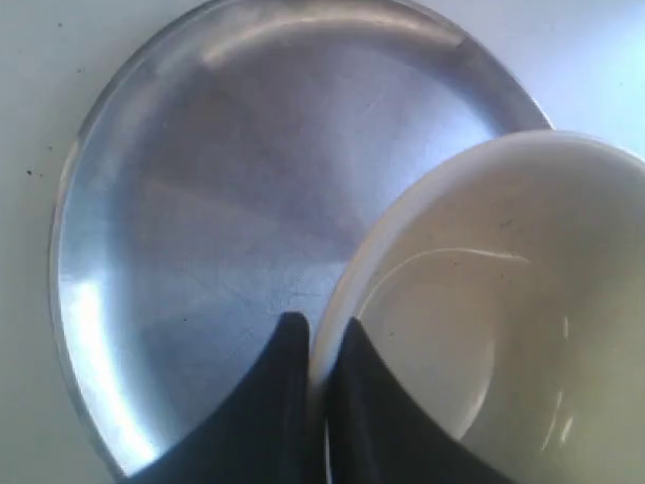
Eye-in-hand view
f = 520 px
Estimate the true distance between point [218, 291] and the silver tray located at [226, 198]. -> 3.6 cm
Estimate the true distance between the cream-white bowl located at [510, 305] and point [230, 310]. -> 9.9 cm
Estimate the true distance between point [384, 42] and point [5, 145]. -> 15.7 cm
Estimate the true distance between point [261, 417] and point [245, 446]. -> 0.8 cm
Camera-wise, the cream-white bowl located at [510, 305] or the silver tray located at [226, 198], which is closer? -> The cream-white bowl
